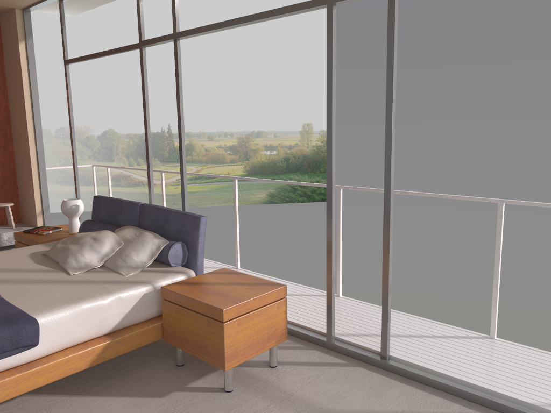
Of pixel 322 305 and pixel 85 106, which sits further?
pixel 85 106

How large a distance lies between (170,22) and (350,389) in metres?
22.3

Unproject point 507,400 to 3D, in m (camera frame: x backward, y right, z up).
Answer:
(-2.71, 1.32, -1.10)

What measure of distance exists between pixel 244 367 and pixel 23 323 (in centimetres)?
139

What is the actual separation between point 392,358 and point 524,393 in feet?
2.61

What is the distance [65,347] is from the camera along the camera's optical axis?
284cm

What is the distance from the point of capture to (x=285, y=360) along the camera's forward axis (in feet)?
10.9

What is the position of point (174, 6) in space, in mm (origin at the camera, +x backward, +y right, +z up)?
(-4181, -889, 1756)

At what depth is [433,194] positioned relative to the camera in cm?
357

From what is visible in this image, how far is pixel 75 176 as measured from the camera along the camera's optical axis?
593 centimetres

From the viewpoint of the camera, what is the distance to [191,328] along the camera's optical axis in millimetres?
2993

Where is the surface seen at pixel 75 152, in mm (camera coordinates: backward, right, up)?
(-5881, -2470, 667)

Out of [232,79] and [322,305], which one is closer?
[322,305]

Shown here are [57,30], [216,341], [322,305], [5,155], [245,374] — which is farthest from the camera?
[57,30]

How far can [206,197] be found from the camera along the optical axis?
23.8m

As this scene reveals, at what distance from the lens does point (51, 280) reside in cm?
333

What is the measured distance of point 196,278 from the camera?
334cm

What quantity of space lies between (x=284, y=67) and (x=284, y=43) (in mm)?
1107

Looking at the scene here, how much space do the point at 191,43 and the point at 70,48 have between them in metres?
5.48

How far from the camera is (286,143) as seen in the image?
23.9m

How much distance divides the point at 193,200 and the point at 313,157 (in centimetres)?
642

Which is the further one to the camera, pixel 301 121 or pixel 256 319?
pixel 301 121

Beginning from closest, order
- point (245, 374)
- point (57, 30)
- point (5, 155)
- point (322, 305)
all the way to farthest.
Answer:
point (245, 374)
point (322, 305)
point (5, 155)
point (57, 30)
